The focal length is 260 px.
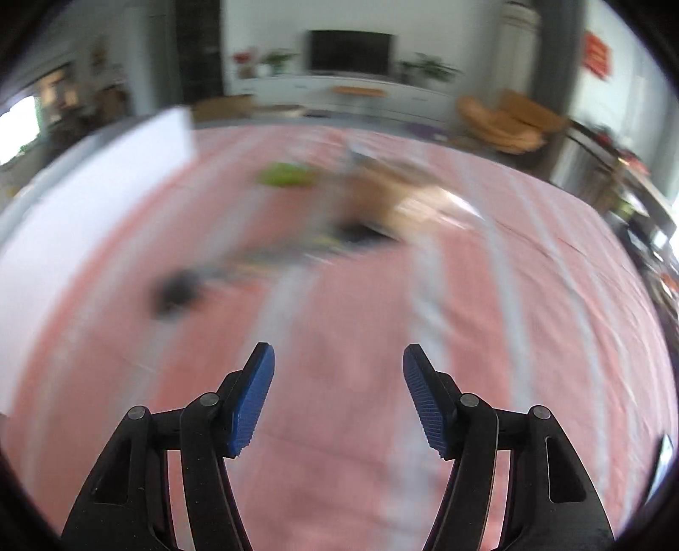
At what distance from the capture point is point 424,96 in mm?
1954

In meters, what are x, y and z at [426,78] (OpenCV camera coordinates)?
(0.902, -2.025, 1.908)

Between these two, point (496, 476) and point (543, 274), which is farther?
point (543, 274)

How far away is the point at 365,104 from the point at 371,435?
8.938ft

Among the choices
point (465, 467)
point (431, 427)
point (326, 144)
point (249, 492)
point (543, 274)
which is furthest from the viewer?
point (326, 144)

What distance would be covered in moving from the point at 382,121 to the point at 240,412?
8.626 ft

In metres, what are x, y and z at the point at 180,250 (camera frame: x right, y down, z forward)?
(-0.154, -0.031, 0.226)

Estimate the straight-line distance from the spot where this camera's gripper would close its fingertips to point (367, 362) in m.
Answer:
0.049

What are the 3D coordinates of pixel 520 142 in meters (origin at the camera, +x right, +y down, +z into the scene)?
(1.242, -0.939, 1.252)

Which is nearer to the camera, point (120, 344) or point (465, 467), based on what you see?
point (465, 467)

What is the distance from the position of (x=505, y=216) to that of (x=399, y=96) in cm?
243.2

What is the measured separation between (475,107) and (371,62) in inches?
48.16

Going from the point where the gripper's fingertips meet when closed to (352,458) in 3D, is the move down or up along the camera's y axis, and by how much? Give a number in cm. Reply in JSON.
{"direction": "down", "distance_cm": 6.8}

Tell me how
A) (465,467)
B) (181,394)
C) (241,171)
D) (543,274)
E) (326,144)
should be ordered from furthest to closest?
(326,144) > (241,171) > (543,274) > (181,394) > (465,467)

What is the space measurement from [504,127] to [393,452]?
2.199 metres

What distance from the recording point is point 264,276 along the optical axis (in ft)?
0.690

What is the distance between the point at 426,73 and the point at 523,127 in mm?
1228

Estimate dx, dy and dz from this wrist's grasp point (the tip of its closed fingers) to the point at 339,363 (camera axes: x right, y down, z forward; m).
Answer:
(0.002, 0.017, 0.039)

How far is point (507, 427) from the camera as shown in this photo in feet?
0.202

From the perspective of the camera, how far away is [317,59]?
6.520 ft

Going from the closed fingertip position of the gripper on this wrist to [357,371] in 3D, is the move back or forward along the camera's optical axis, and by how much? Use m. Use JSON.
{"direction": "forward", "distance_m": 0.036}

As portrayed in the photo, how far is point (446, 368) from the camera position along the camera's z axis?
168mm

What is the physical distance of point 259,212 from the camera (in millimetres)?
266

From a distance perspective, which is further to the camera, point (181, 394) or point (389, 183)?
point (389, 183)

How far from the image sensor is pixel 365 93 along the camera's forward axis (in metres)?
1.966

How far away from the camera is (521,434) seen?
5.8 cm

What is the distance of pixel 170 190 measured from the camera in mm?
300
